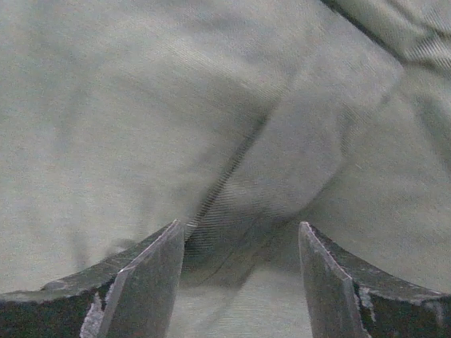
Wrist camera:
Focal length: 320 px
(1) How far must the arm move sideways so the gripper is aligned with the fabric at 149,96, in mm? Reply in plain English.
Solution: For the fabric at 149,96: 46 millimetres left.
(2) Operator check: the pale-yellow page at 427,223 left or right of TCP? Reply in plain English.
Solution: This photo doesn't show any pale-yellow page.
